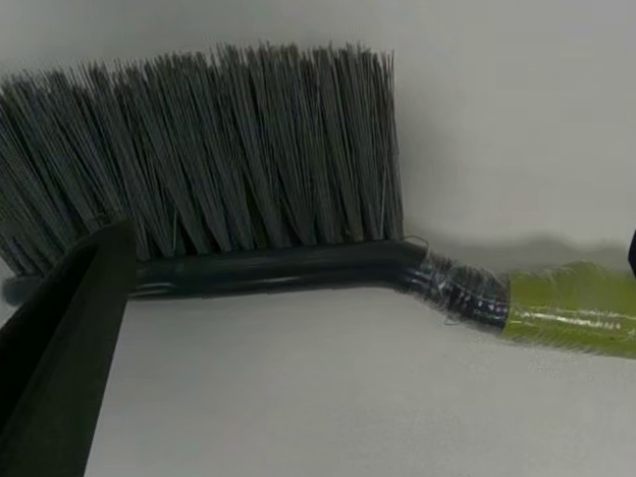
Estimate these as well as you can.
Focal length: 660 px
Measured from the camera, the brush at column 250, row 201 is 199 millimetres away.
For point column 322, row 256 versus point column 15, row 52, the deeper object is point column 15, row 52.
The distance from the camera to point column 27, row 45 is 250 millimetres.
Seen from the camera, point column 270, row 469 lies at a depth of 234 millimetres.
